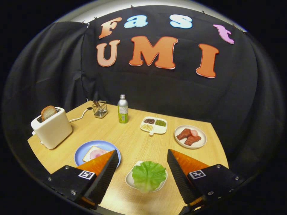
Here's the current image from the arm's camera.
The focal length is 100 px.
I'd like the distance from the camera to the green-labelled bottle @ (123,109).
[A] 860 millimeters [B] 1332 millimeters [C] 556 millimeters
C
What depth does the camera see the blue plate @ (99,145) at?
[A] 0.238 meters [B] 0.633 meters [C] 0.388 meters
C
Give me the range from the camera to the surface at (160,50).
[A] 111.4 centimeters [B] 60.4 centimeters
B
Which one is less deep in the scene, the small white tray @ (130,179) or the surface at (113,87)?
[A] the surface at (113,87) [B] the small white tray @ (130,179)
B
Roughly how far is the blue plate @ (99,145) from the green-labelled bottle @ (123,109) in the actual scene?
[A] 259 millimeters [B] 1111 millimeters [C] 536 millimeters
A
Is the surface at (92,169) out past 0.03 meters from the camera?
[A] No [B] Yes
B
